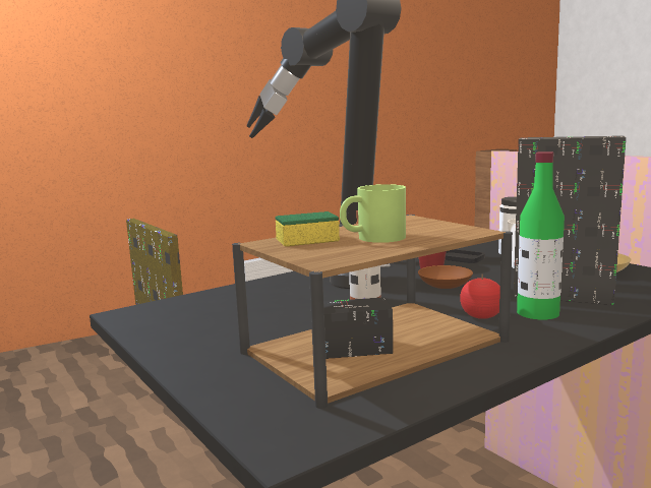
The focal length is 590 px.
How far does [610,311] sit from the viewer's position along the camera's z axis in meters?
1.117

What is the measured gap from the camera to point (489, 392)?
0.826m

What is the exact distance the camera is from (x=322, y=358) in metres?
0.780

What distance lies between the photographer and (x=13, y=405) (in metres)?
2.544

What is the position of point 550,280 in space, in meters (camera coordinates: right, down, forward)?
(0.407, 0.065, 1.072)

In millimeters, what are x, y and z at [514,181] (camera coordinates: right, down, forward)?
(576, -191, 1813)

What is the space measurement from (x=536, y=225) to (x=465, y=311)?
0.203 m

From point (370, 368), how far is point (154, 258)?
1680 mm

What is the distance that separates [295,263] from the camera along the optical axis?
0.811m

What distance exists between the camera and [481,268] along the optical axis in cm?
144.3

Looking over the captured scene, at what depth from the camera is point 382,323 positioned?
92.8cm

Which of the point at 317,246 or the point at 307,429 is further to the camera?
the point at 317,246

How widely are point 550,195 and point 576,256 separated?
0.174 meters

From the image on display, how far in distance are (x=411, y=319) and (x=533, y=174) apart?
37.5cm

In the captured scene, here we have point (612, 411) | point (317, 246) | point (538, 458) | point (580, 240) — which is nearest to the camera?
point (317, 246)

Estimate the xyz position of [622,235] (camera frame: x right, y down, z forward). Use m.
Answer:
(0.779, -0.023, 1.561)

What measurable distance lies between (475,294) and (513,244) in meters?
0.396

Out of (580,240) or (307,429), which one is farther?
(580,240)

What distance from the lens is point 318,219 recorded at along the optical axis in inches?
36.30

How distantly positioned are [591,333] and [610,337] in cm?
3.0

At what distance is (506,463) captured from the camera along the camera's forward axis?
6.552ft

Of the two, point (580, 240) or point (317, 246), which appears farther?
point (580, 240)

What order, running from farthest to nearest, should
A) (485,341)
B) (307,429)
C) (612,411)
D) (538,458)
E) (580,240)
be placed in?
(538,458) → (612,411) → (580,240) → (485,341) → (307,429)
